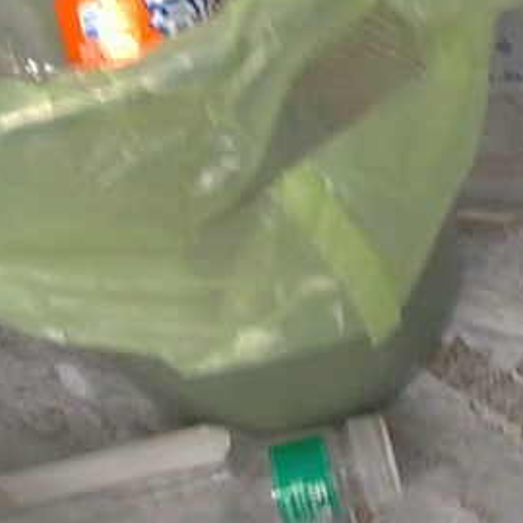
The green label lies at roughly 34.2 cm from the camera.
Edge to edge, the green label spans 2.7 cm.
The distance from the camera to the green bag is 20.0 cm.
